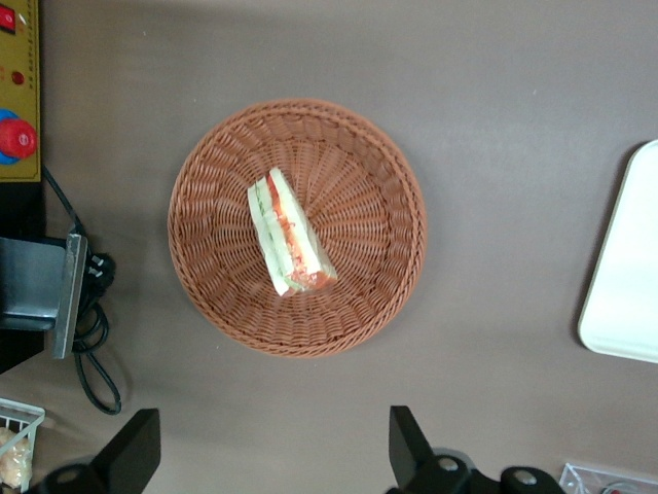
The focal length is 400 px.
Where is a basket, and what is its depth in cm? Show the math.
Position in the image: (380, 184)
Endpoints: (168, 227), (426, 227)
Size in pixels = 426 - 168 = 258 px
Physical size ≈ 29.1 cm
Depth = focal length · physical size / size in pixels = 400 · 29.1 / 258 = 45.1 cm
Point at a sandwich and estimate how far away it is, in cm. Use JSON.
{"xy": [288, 236], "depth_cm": 40.5}
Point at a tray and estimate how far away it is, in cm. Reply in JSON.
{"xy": [627, 279], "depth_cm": 48.9}
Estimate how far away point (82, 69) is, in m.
0.481
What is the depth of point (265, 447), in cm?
56.4
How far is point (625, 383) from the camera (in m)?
0.518
